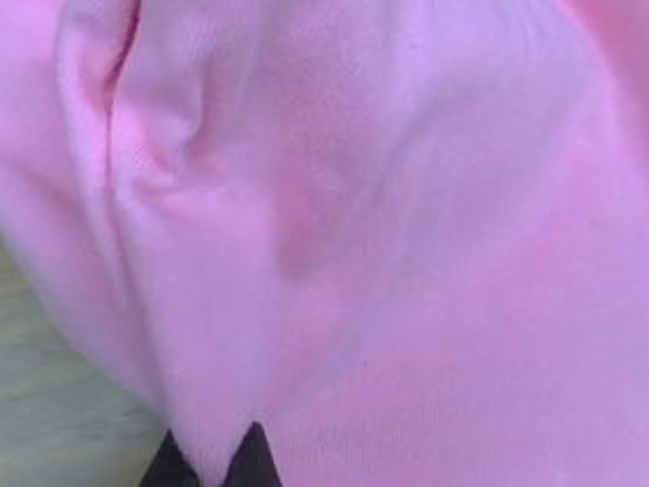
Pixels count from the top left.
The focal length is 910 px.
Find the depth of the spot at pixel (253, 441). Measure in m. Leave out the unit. 0.129
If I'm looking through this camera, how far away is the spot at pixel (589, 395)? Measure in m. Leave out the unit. 0.171
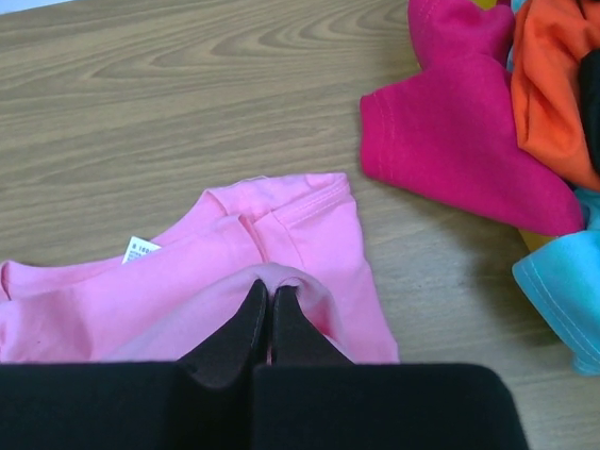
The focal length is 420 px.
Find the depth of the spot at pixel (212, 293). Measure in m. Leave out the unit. 0.156
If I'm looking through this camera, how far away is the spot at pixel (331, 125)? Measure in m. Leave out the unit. 0.290
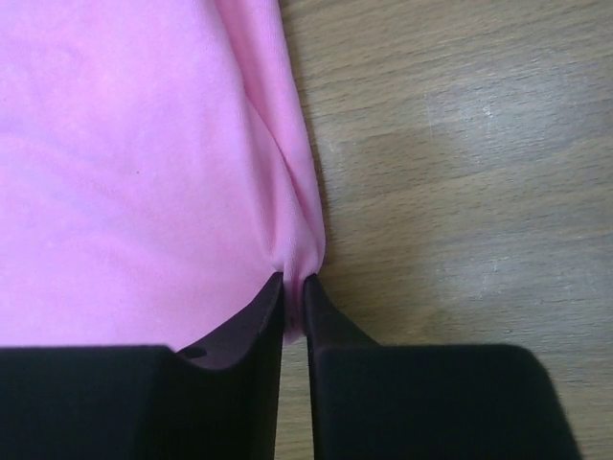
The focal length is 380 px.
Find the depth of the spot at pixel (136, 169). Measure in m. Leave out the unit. 0.151
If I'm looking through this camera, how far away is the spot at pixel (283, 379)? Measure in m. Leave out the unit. 0.166
